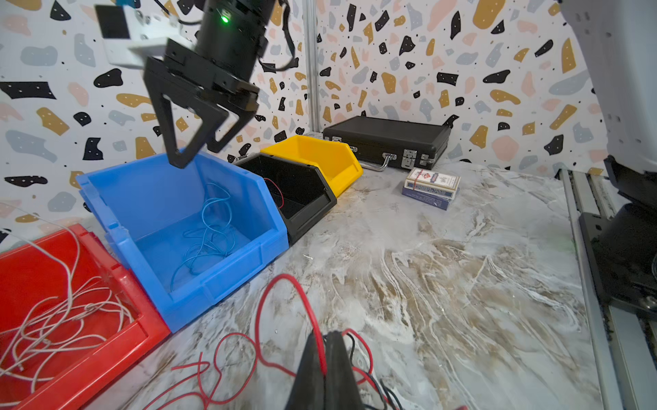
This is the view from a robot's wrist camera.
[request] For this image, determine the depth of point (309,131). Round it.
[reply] 90 cm
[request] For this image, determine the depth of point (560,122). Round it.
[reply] 51 cm
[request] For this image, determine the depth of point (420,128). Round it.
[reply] 61 cm
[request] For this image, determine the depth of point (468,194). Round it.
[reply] 46 cm
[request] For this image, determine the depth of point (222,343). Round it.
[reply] 23 cm
